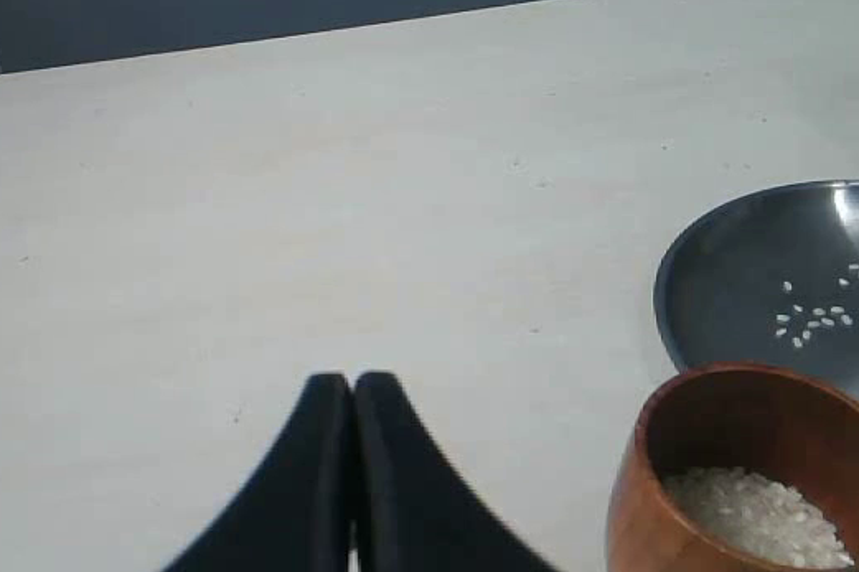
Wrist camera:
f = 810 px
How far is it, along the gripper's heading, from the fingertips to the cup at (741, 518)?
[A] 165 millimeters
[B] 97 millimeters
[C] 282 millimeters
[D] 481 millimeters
[B] 97 millimeters
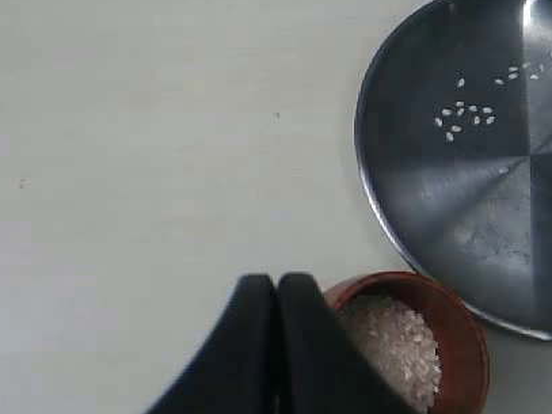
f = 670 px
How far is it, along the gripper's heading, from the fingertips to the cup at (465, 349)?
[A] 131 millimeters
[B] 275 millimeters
[A] 131 millimeters
